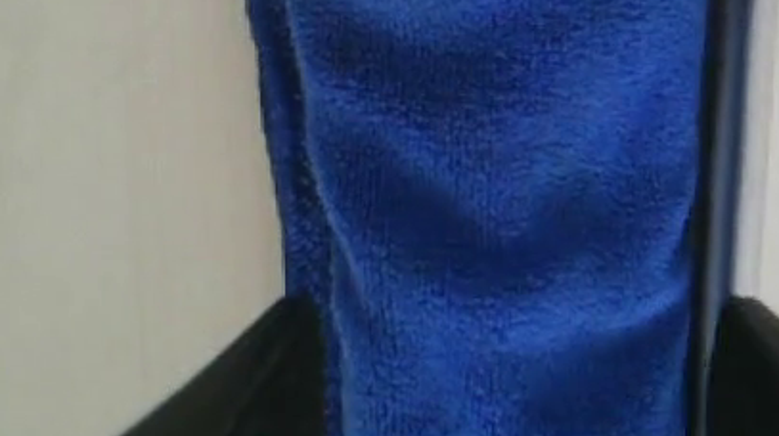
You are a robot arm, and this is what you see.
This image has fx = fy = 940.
> Question for the scene: gripper goes 5 cm ahead in its facing direction — is the blue cloth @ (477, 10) still beyond it? (yes/no)
no
> Before grasping the blue cloth, what lateral and vertical alignment move is needed in cm?
Just 0.6 cm to the left and 3.8 cm up.
